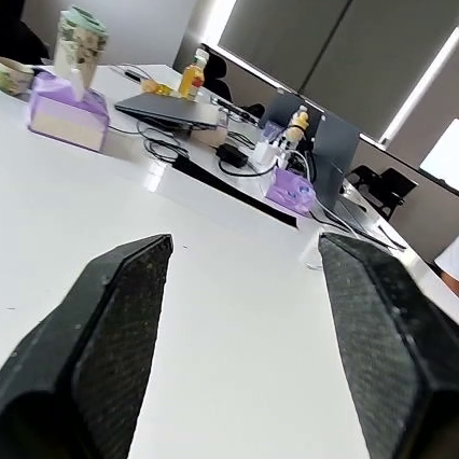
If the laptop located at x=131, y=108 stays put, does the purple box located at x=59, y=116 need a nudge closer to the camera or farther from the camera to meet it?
farther
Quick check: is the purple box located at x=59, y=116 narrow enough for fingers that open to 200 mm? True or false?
true
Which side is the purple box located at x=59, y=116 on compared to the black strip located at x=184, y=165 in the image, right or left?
left
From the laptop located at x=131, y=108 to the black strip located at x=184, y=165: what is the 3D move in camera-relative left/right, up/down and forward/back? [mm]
141 mm to the right, 152 mm down and 117 mm back
